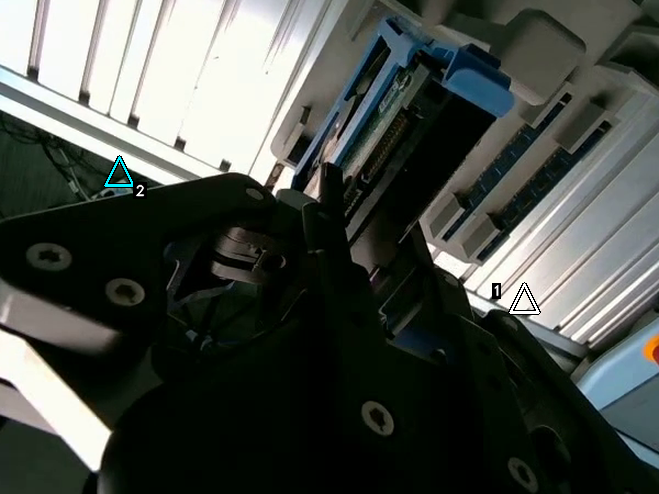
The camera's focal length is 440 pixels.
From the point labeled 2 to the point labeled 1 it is 1212 mm.
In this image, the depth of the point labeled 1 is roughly 419 mm.
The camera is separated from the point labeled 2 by 1275 mm.
